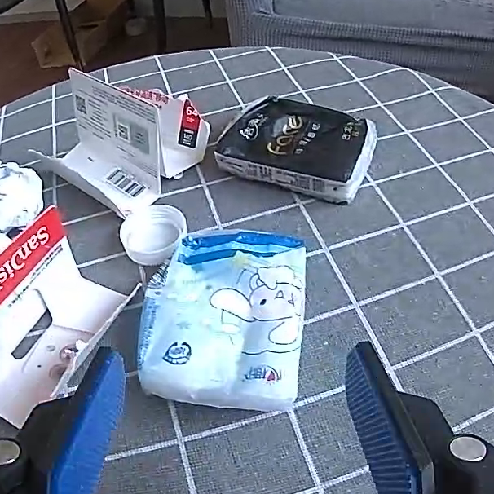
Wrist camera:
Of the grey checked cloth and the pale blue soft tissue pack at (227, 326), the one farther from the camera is the grey checked cloth.
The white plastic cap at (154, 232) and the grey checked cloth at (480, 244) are 154mm apart.
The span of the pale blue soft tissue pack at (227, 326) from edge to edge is 61mm.
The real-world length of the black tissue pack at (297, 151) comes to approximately 76mm.
